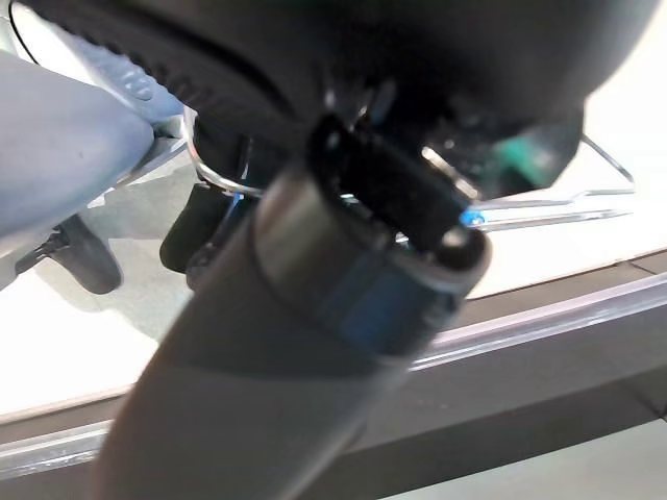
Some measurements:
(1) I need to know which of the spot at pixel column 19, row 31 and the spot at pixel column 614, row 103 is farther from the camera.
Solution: spot at pixel column 614, row 103
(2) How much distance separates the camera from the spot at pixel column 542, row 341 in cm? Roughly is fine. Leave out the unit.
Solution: 42
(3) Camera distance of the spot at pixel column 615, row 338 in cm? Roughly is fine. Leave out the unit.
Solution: 41
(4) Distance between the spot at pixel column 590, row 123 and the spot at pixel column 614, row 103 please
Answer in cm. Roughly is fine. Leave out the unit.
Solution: 4
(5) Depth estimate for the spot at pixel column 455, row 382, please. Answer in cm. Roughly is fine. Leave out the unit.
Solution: 41
